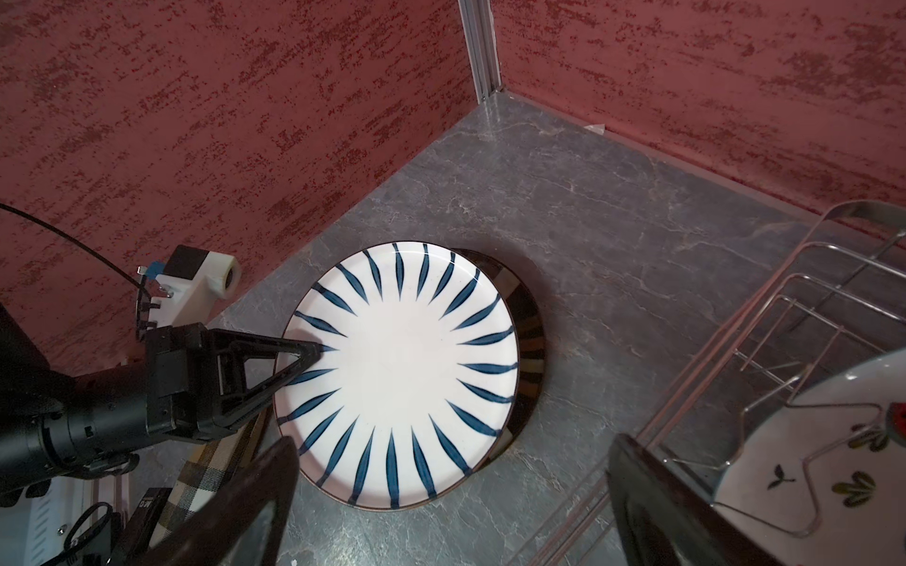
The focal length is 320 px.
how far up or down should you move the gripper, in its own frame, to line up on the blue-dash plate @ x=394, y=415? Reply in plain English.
The TCP, moving up or down in the tool frame to center on the blue-dash plate @ x=394, y=415, needs to go 13.6 cm down.
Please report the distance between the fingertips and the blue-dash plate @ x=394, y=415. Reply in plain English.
From the end effector fingertips to the blue-dash plate @ x=394, y=415 it is 19.4 cm.
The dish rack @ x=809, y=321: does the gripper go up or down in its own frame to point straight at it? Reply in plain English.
In gripper coordinates, pointing straight at the dish rack @ x=809, y=321 requires the gripper to move down.
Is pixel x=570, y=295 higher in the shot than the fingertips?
Yes.
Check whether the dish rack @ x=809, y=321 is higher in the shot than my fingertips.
Yes.
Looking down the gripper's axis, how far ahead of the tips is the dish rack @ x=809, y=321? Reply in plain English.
Moving straight along its axis, the tool tip reaches the level of the dish rack after 15.7 cm.
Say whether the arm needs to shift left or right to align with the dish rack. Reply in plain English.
Aligning the TCP with the dish rack requires a shift to the right.
